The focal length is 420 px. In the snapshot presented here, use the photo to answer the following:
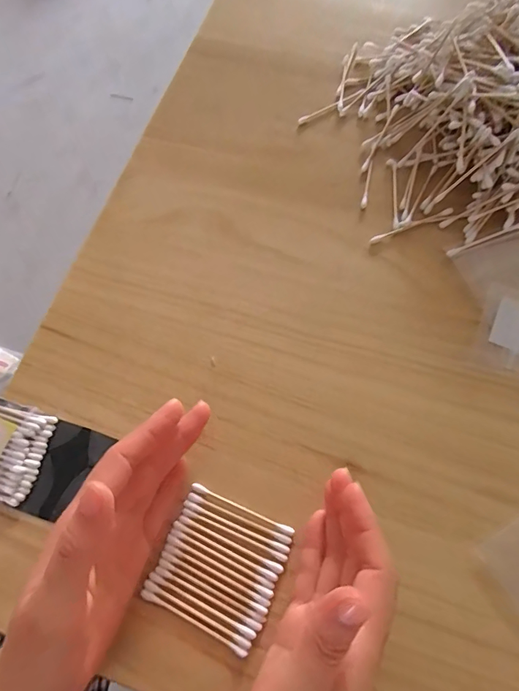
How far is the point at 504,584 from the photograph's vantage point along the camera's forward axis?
23.9 cm

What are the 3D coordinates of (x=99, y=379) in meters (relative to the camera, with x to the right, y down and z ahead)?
(-0.113, 0.024, 0.294)

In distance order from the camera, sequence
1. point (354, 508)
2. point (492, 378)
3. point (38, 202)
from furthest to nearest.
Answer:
1. point (38, 202)
2. point (492, 378)
3. point (354, 508)

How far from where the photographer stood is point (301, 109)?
36.6 centimetres

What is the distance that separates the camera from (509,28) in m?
0.33

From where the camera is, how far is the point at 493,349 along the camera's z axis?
0.948 ft

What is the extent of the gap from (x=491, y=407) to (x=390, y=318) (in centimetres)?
8.9

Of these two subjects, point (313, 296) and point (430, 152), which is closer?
point (313, 296)

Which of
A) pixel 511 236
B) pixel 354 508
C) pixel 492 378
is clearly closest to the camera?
pixel 354 508

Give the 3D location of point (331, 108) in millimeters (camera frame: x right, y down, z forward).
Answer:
(63, -209, 366)

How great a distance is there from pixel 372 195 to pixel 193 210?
5.70 inches

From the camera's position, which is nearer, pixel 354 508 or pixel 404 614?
pixel 354 508

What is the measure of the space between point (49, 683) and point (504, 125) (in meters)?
0.43

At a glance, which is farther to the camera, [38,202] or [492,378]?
[38,202]

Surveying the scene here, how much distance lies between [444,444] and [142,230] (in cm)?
27.0

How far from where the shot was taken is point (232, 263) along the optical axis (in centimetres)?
31.9

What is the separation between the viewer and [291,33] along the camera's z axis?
40.7 cm

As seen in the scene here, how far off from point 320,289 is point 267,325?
48 mm

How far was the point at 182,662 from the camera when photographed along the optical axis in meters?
0.23

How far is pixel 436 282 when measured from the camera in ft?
1.01

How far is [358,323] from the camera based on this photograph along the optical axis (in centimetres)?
30.0

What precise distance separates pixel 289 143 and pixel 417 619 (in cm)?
35.6

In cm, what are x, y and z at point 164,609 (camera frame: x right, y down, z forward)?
(-5.5, 15.3, 24.1)
